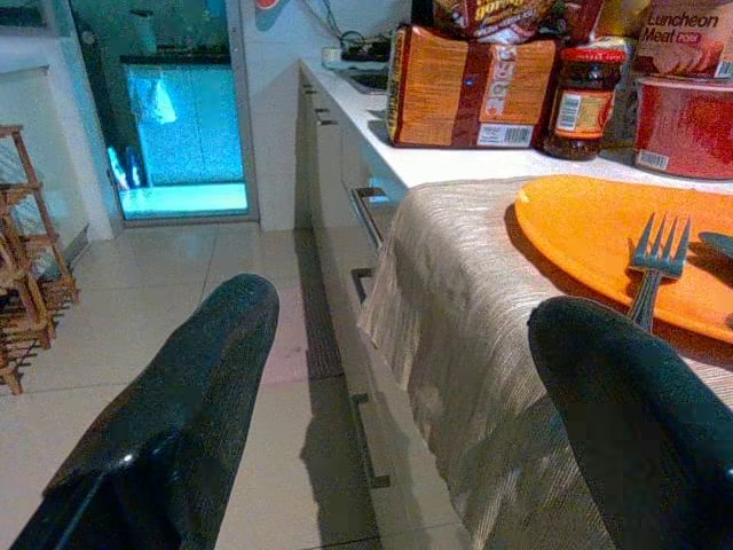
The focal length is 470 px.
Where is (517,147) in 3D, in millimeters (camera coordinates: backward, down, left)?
(-553, -151, -175)

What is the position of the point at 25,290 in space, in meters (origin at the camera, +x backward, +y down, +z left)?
(-1.229, 0.043, 0.914)

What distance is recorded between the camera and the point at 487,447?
0.780 feet

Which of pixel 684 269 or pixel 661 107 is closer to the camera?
pixel 684 269

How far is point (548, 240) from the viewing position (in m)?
0.279

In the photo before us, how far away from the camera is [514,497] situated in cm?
21.2

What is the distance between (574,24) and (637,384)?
0.549 m

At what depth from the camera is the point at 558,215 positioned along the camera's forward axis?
1.066ft

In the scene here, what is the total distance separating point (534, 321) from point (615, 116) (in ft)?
1.838

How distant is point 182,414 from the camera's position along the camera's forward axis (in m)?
0.060

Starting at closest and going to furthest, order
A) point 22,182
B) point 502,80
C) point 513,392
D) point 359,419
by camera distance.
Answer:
point 513,392 → point 502,80 → point 359,419 → point 22,182

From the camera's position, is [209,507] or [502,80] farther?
[502,80]

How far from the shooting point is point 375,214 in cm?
56.6

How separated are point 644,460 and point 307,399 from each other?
1170mm

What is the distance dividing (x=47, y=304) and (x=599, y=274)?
5.257ft

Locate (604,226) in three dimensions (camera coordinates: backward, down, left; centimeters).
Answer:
(-32.1, -3.3, -16.2)

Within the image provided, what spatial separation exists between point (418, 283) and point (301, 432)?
847 mm

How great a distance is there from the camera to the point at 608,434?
0.075 m

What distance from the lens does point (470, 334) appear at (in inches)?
10.48

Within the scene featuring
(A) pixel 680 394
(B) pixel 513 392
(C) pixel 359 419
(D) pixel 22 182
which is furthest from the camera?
(D) pixel 22 182

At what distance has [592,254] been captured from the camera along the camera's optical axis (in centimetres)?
27.6

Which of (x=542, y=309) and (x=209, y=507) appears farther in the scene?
(x=542, y=309)

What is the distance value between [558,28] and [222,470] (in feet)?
1.895
